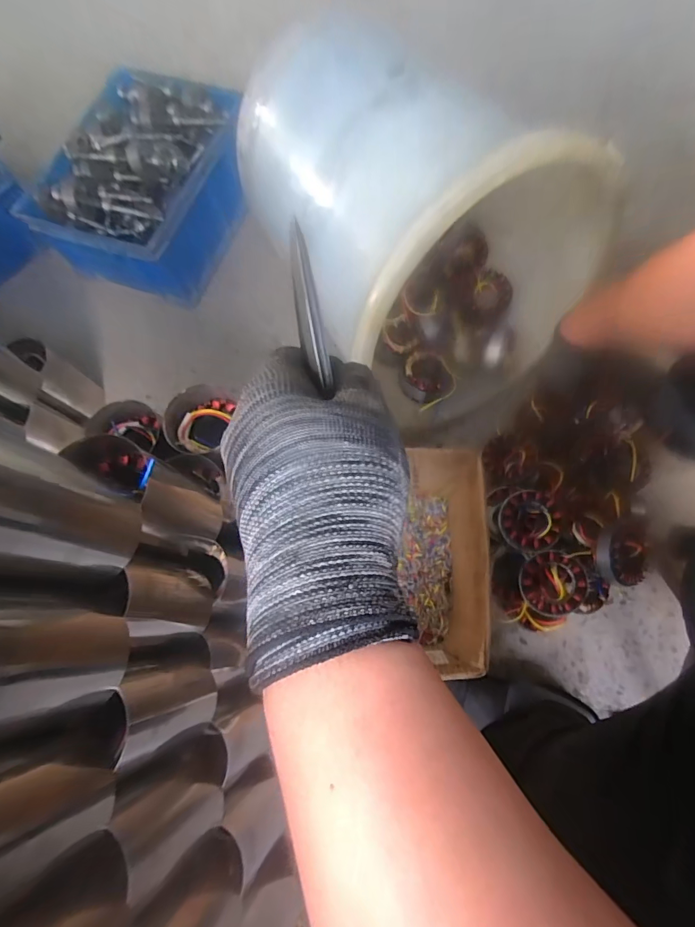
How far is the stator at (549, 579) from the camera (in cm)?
58.1
